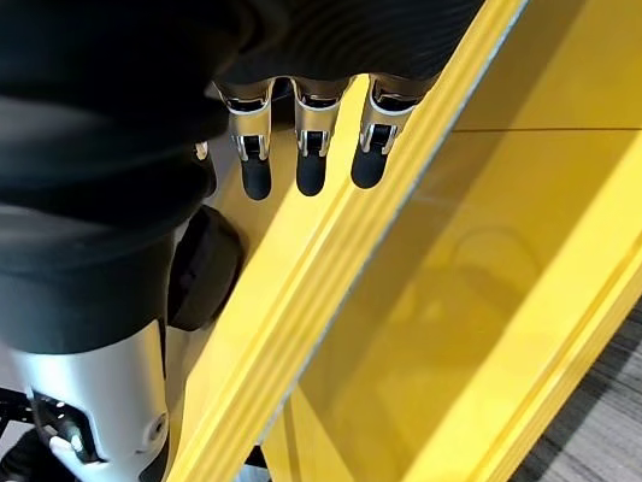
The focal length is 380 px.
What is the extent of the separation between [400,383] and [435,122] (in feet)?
1.264

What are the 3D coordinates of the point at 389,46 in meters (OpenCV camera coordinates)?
(0.014, -0.040, 0.082)

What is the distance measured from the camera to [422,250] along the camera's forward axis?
0.574 metres

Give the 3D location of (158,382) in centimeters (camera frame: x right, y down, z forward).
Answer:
(-3.7, 3.3, 8.4)

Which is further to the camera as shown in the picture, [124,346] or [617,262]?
[617,262]

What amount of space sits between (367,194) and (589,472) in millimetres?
468

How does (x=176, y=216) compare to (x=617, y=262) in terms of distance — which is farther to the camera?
(x=617, y=262)

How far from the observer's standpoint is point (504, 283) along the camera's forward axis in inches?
18.09

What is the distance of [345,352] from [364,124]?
0.541 meters

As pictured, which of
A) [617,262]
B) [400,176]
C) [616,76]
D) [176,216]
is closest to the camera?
[176,216]

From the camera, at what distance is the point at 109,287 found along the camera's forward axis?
64 millimetres

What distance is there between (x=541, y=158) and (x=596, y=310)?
19.4cm

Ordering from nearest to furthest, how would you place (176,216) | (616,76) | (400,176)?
(176,216) → (400,176) → (616,76)

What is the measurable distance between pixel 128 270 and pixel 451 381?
1.550 ft

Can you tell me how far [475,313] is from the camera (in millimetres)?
473

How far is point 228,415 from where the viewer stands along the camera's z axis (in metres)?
0.258

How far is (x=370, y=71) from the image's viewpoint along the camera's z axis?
0.089 meters

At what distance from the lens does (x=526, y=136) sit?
0.511 metres

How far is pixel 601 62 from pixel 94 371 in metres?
0.591

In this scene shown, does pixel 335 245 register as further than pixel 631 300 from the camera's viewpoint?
No

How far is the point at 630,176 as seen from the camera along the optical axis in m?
0.401

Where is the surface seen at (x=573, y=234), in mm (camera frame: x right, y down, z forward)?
(267, -6, 422)

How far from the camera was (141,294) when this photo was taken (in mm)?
69
